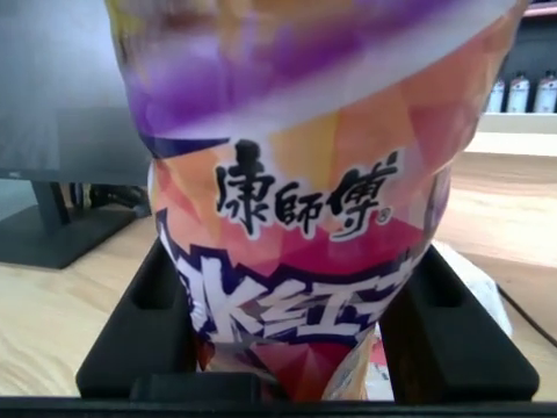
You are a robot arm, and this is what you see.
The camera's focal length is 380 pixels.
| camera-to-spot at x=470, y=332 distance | 3.0 inches |
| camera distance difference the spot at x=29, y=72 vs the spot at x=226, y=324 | 16.8 inches |
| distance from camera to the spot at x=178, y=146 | 2.2 inches |
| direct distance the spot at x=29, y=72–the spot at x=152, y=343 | 22.6 inches |
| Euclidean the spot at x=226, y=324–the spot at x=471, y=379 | 1.7 inches |
